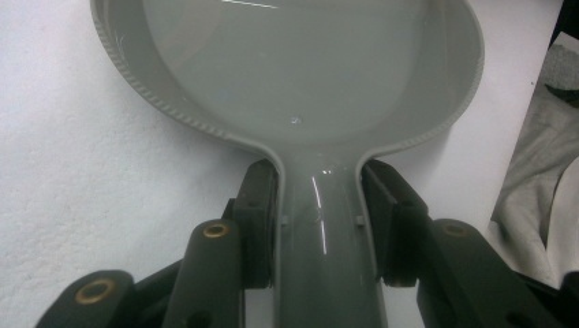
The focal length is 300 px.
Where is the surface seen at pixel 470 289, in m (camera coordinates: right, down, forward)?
(0.032, 0.022, 0.052)

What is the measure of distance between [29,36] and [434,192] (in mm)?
234

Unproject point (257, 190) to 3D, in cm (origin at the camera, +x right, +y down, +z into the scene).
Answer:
(-0.9, 0.7, 8.2)

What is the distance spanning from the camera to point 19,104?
0.14 meters

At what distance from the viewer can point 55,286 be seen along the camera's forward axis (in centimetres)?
11.6

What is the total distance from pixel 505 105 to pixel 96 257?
25.2 centimetres

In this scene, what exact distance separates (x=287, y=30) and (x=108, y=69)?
0.332ft

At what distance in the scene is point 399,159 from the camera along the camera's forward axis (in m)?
0.17

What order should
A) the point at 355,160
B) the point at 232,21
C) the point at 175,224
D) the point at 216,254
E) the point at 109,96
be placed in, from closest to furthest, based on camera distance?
the point at 216,254 → the point at 355,160 → the point at 175,224 → the point at 109,96 → the point at 232,21

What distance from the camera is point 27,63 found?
0.15m

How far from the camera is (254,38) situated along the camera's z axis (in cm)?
17.1

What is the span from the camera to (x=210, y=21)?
16.8 cm

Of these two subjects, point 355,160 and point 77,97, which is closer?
point 355,160

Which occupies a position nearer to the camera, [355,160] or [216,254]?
[216,254]

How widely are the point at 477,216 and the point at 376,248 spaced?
0.12m

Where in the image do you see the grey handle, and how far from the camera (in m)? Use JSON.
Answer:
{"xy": [321, 239], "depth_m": 0.082}

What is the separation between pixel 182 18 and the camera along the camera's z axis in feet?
0.54

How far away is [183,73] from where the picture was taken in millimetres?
151
